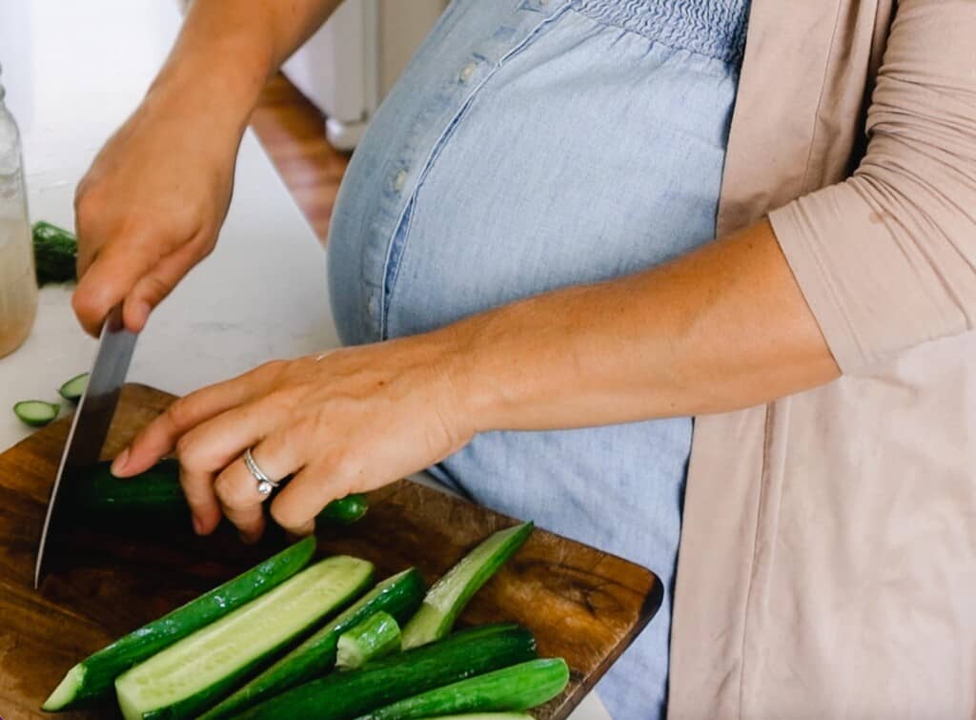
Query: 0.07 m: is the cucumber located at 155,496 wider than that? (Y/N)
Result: N
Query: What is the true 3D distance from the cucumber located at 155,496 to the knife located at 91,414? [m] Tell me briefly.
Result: Close to 0.049 m.
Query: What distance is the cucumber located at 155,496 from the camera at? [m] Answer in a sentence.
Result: The depth is 0.815 m.
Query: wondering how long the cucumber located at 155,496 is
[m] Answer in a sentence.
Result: I'd put the cucumber located at 155,496 at 0.142 m.
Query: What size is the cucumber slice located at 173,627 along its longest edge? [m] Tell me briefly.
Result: Roughly 0.134 m.
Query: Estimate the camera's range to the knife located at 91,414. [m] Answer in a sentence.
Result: Its depth is about 0.804 m.
